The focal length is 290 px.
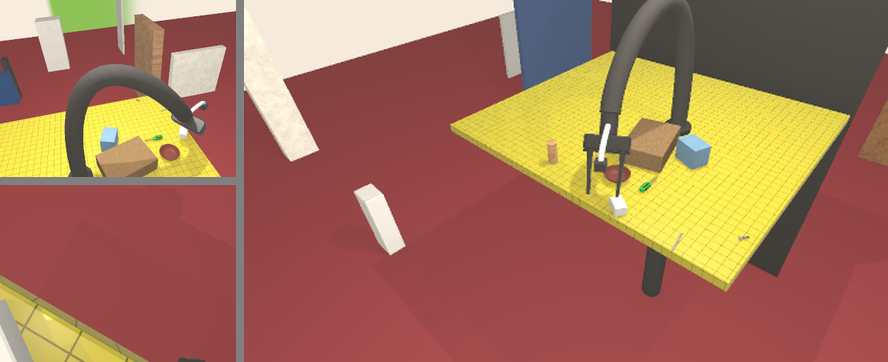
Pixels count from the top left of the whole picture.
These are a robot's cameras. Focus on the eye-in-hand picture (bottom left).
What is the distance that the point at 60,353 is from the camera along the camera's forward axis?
0.495 feet

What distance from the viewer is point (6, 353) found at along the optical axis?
0.398ft

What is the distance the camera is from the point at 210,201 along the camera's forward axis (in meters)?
1.10

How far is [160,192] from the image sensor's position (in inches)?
42.28

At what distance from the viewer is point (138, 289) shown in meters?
1.06

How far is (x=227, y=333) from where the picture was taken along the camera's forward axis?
1.10 metres

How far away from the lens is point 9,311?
0.14 metres

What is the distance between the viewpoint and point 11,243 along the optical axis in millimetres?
1004

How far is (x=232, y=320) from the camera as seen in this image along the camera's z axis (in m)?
1.10
